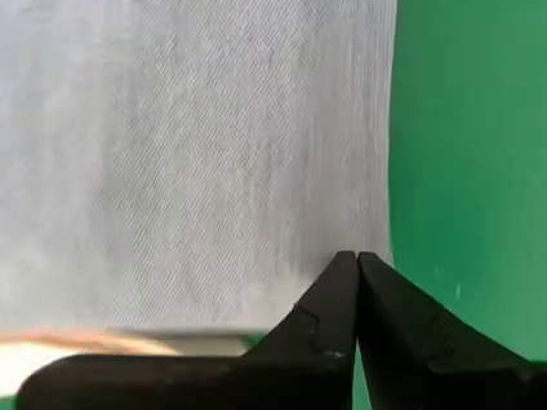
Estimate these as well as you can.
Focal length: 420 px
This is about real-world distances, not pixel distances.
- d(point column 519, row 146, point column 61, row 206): 146 mm
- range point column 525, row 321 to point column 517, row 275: 17 mm
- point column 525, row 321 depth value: 139 mm
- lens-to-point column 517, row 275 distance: 138 mm
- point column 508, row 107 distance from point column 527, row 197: 31 mm
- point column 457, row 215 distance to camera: 138 mm
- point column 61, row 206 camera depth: 127 mm
